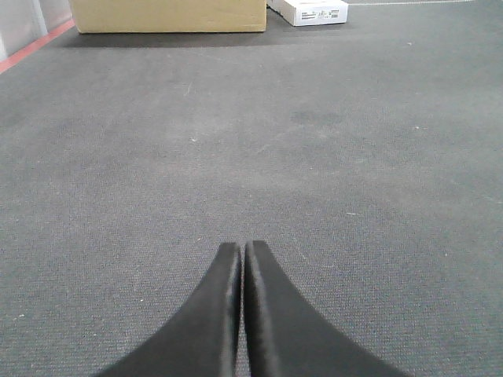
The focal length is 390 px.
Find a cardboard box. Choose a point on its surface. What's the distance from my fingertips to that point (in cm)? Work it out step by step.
Where the fingertips would meet: pixel (243, 268), depth ≈ 12.0 cm
Cardboard box: pixel (97, 16), depth ≈ 92.9 cm
Forward = object depth − fingertip depth = 92.9 − 12.0 = 80.9 cm
Right of the fingertips ≈ -34.5 cm
Down from the fingertips ≈ -39.8 cm
Total distance = √(forward² + right² + down²) = √(80.9² + (-34.5)² + (-39.8)²) = 96.5 cm
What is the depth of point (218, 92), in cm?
62.0
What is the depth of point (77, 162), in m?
0.441
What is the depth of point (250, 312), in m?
0.096
